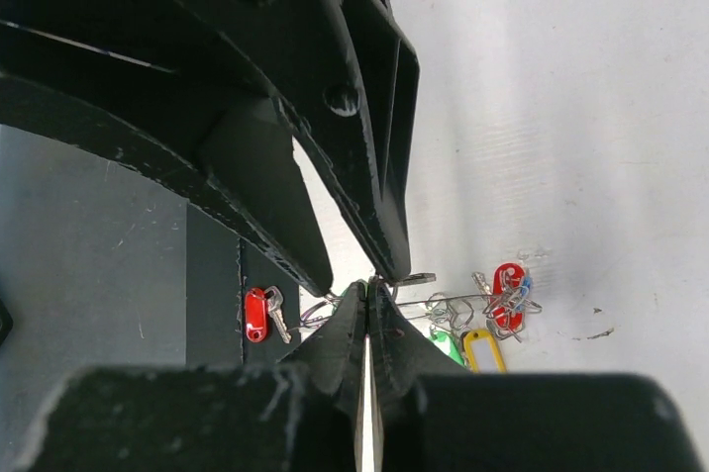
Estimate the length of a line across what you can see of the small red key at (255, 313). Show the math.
True size ≈ 4.9 cm
Edges: (255, 288), (255, 342)
Size in pixels = 342 − 288 = 54 px
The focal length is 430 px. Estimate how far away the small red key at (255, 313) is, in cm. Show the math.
Depth = focal length × true size / size in pixels = 430 × 4.9 / 54 = 39.0 cm
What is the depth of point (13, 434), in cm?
47.8
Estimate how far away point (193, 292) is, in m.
0.418
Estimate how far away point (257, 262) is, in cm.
39.8
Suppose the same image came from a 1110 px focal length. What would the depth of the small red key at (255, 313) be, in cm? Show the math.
Depth = focal length × true size / size in pixels = 1110 × 4.9 / 54 = 100.7 cm
